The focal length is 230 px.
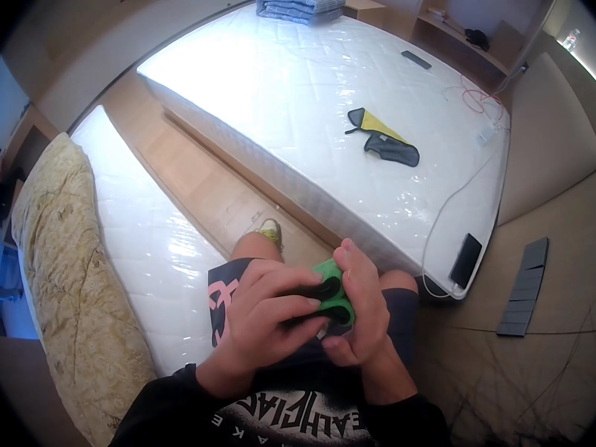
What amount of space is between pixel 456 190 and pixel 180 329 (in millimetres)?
954

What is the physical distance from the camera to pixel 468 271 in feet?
1.838

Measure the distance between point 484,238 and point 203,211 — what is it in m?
1.310

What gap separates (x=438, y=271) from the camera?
0.558 metres

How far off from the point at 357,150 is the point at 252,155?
0.373 meters

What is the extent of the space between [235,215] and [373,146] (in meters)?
0.788

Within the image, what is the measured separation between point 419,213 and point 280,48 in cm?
101.0

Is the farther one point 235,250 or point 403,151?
point 403,151

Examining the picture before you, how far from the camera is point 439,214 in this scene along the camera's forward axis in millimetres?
609

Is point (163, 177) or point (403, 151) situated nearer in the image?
point (403, 151)

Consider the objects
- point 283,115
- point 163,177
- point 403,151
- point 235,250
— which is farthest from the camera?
point 163,177

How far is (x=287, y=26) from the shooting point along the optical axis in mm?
1014

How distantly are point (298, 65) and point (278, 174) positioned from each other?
1.803 ft

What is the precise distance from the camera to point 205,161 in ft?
4.237

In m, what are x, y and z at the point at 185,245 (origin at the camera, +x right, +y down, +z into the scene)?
(-0.328, 0.065, 0.609)

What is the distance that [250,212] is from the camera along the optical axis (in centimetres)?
117.3

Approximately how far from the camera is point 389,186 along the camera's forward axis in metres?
0.645

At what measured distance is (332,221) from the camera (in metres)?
0.755

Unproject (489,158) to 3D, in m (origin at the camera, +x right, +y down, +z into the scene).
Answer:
(0.802, -0.270, 0.684)

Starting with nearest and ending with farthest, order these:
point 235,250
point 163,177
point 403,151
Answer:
point 235,250 → point 403,151 → point 163,177

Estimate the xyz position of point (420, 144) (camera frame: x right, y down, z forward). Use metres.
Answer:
(0.422, -0.273, 0.676)

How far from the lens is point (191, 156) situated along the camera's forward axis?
1312 millimetres
